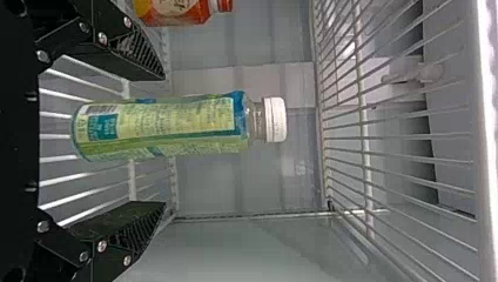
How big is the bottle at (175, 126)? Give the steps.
Real size ≈ 17.7 cm
Opposite edges: (71, 135), (286, 117)
Size in the image = √((286 − 71)² + (135 − 117)²) = 216 px
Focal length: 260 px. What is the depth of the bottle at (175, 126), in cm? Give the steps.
Depth = focal length × real size / size in the image = 260 × 17.7 / 216 = 21.3 cm
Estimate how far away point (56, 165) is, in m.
0.465
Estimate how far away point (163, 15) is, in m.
0.340
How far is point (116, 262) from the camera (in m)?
0.122
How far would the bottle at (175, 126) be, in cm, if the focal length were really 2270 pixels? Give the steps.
Depth = focal length × real size / size in the image = 2270 × 17.7 / 216 = 186.0 cm
